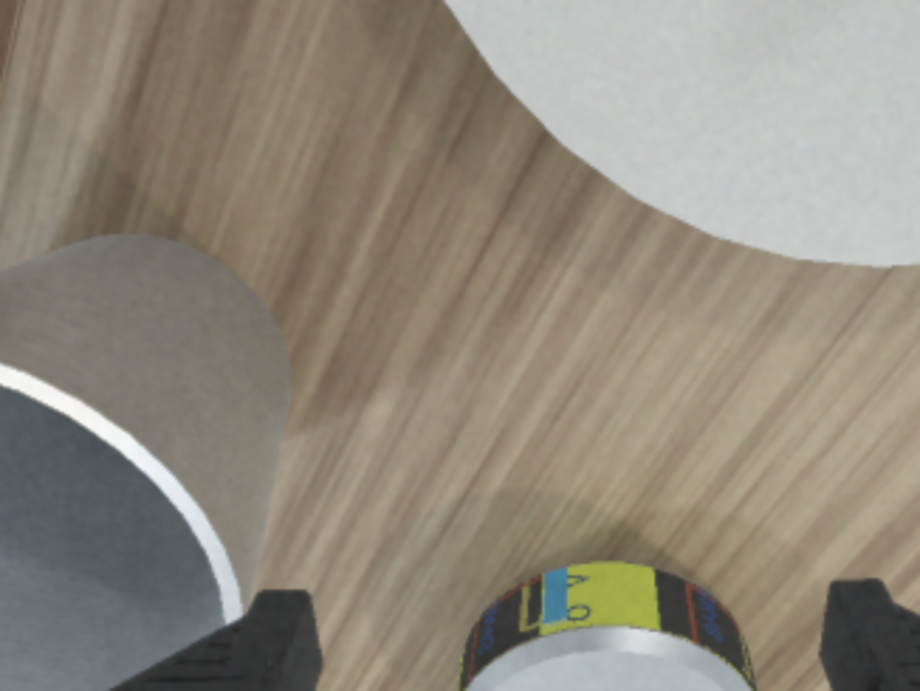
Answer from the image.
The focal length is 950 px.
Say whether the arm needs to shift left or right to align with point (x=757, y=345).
Right.
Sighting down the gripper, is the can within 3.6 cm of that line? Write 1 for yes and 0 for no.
0
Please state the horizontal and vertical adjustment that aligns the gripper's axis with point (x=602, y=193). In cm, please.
Right 0.8 cm and up 3.1 cm.
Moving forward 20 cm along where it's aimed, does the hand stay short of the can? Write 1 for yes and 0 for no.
0
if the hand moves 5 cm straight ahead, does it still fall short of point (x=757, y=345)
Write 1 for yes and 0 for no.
1
